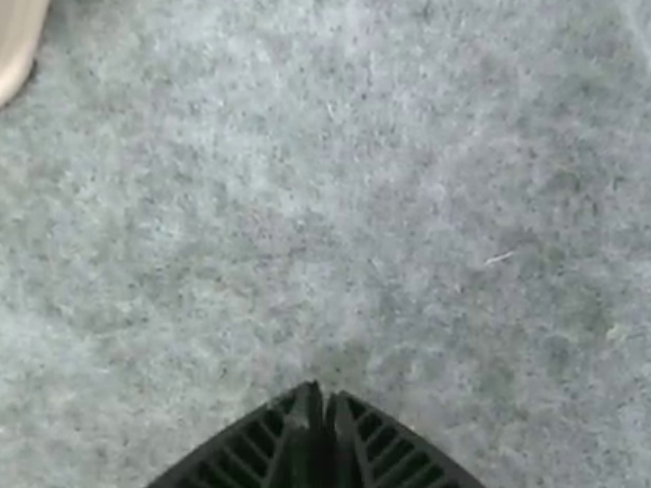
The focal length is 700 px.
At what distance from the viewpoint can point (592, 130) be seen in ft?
0.536

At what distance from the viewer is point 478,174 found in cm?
15.9

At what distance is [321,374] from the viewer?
146 mm

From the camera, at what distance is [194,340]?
5.70 inches

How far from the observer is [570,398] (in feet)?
0.495

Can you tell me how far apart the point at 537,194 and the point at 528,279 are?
20 millimetres

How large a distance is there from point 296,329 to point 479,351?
0.040 metres

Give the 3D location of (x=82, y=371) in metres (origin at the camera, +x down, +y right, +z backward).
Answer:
(0.025, -0.048, -0.141)

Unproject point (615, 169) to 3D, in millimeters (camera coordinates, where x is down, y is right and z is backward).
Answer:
(-17, 68, -162)

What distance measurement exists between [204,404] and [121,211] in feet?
0.140

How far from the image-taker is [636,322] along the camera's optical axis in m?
0.156

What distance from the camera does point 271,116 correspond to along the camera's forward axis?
0.510ft

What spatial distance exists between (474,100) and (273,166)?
0.049m

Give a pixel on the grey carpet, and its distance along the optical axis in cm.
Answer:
(565,154), 16.2 cm

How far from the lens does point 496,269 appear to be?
0.507ft
